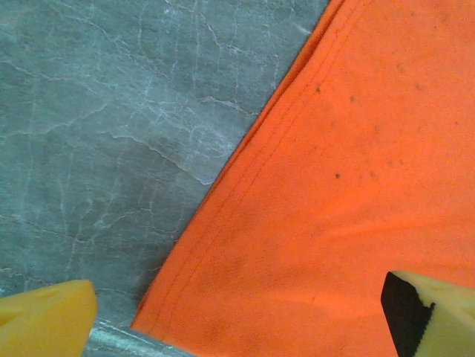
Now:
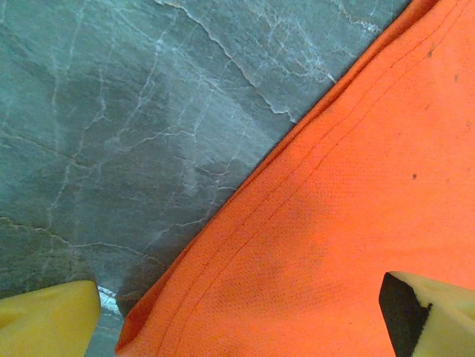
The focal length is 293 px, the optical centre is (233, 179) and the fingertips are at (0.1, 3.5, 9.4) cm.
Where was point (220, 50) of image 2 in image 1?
[158, 155]
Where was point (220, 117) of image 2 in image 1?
[165, 195]
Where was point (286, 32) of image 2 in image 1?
[201, 133]
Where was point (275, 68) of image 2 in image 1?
[198, 156]
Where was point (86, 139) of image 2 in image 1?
[83, 224]
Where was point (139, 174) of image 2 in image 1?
[118, 240]
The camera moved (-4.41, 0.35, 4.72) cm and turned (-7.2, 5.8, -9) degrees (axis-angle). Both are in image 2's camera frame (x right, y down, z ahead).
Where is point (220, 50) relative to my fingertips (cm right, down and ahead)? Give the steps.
Match in image 1: (158, 155)
Lens distortion: small
Corrected for the turn = (158, 155) rotated by (7.2, -5.8, 9) degrees = (132, 102)
Disparity in x = 132 - 220 = -88 px
Pixels from centre = 132 - 233 = -101 px
Depth = (focal length * move right - pixels from centre * move ahead) / disparity = (293 * (-4.41) - (-101) * 4.72) / (-88) = (-1292.13 - (-476.72)) / (-88) = -815.41 / (-88) = 9.3 cm
Right of the camera = (x - centre x) * depth / focal length = (220 - 233) * 9.3 / 293 = -0.4 cm
Down from the camera = (y - centre y) * depth / focal length = (50 - 179) * 9.3 / 293 = -4.1 cm
From the fingertips = (right, down, depth) - fingertips = (-0.4, -4.1, 9.3) - (0.1, 3.5, 9.4) = (-0.5, -7.6, -0.1) cm
Between the fingers? no
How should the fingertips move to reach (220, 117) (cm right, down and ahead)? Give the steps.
Match in image 1: (165, 195)
Lens distortion: small
Corrected for the turn = (165, 195) rotated by (7.2, -5.8, 9) degrees = (134, 145)
Disparity in x = 134 - 220 = -86 px
Pixels from centre = 134 - 233 = -99 px
Depth = (focal length * move right - pixels from centre * move ahead) / disparity = (293 * (-4.41) - (-99) * 4.72) / (-86) = (-1292.13 - (-467.28)) / (-86) = -824.85 / (-86) = 9.6 cm
Right of the camera = (x - centre x) * depth / focal length = (220 - 233) * 9.6 / 293 = -0.4 cm
Down from the camera = (y - centre y) * depth / focal length = (117 - 179) * 9.6 / 293 = -2.0 cm
From the fingertips = (right, down, depth) - fingertips = (-0.4, -2.0, 9.6) - (0.1, 3.5, 9.4) = (-0.5, -5.5, 0.2) cm
Between the fingers? no
